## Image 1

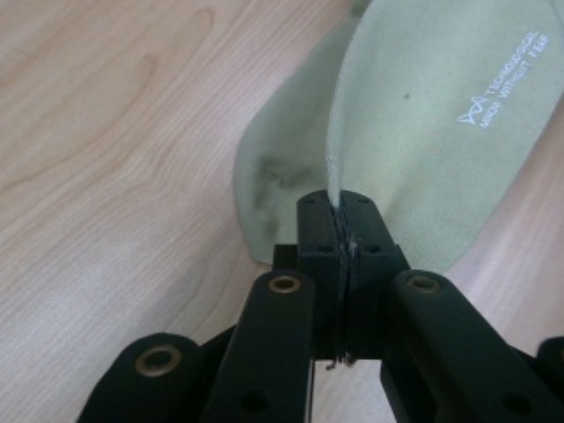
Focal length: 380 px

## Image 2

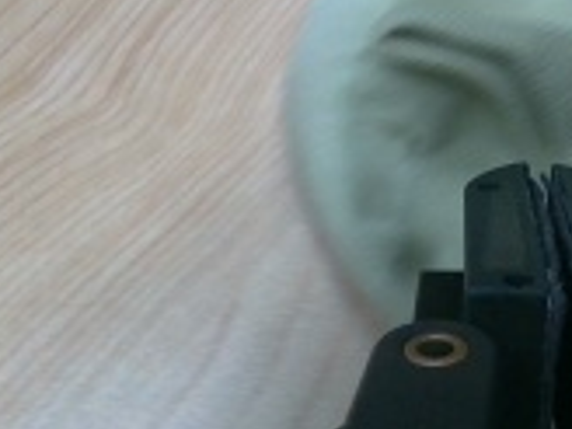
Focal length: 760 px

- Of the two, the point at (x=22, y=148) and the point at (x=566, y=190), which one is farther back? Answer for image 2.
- The point at (x=22, y=148)
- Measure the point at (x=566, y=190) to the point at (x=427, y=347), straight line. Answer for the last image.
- 3.0 cm
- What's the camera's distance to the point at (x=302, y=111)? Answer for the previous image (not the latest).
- 18.3 cm
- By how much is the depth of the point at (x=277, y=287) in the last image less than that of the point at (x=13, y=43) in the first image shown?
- 6.6 cm
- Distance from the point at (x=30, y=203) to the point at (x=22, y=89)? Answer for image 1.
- 6.2 cm
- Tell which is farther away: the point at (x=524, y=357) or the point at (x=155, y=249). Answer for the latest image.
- The point at (x=155, y=249)
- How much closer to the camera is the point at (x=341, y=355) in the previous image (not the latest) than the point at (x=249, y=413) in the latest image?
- 4.2 cm
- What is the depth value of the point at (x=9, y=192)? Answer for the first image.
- 17.4 cm
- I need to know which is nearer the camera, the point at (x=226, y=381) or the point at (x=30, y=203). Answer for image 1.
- The point at (x=226, y=381)
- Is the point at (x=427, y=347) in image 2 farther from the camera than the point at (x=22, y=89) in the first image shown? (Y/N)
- N
